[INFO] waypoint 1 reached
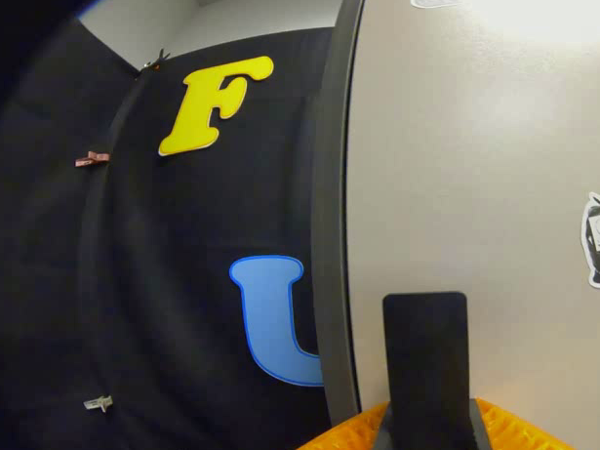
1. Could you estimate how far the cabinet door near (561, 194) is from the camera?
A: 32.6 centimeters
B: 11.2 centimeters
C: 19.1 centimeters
B
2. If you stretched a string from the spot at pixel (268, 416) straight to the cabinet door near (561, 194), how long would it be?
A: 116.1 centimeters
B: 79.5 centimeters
B
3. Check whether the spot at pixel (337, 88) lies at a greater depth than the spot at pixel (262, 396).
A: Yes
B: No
B
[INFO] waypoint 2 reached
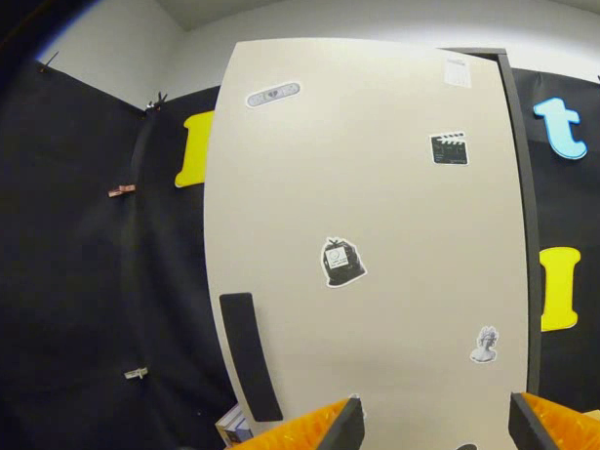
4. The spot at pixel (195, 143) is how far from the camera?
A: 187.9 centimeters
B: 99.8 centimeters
B
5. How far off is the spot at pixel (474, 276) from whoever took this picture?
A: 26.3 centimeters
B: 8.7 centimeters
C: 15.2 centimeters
A
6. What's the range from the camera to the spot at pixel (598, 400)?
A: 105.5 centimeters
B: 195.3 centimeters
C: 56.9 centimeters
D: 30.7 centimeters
C
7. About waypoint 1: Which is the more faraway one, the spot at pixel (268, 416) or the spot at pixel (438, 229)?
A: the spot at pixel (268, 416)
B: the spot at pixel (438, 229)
A
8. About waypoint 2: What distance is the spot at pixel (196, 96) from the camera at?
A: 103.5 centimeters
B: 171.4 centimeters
A
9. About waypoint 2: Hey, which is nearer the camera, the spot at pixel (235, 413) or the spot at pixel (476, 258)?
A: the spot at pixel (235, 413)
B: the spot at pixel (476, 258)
B
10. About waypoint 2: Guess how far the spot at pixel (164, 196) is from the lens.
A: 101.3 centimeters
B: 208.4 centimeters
A
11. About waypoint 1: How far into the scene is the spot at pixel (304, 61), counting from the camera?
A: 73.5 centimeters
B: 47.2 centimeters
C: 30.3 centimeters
A
